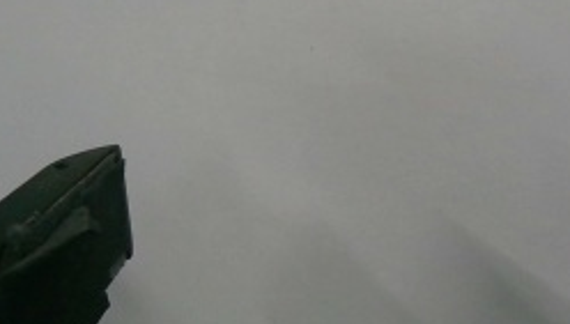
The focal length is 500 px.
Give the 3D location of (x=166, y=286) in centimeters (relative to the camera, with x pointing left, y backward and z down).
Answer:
(3.1, -13.6, 3.3)

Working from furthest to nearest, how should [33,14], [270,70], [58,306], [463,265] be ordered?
1. [33,14]
2. [270,70]
3. [463,265]
4. [58,306]

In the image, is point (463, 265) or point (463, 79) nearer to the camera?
point (463, 265)

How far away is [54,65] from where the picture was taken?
0.18 m

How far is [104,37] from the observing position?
0.19 meters

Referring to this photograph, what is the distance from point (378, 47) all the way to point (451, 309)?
8.8cm

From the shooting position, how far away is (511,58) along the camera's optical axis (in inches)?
6.19

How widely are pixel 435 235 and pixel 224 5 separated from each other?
11.5 centimetres

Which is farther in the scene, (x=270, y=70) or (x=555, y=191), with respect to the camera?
(x=270, y=70)

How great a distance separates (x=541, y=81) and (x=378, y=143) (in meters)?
0.06

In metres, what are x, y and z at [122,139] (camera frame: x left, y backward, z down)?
(0.051, -0.162, -0.008)

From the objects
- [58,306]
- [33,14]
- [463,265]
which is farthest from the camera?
[33,14]

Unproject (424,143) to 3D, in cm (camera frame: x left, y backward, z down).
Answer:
(-4.2, -14.7, -0.6)

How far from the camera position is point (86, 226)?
0.247 feet

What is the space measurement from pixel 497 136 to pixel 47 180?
0.393 ft

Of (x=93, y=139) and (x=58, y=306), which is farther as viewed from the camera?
(x=93, y=139)

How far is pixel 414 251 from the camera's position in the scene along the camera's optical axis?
131 millimetres

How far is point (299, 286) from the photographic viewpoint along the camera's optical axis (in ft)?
0.43

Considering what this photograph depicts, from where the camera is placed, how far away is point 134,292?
13.6 centimetres

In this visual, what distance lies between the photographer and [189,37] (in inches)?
7.14

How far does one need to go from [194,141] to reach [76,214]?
0.09m

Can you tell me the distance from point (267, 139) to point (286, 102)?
0.01 m

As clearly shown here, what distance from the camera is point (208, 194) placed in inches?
5.84
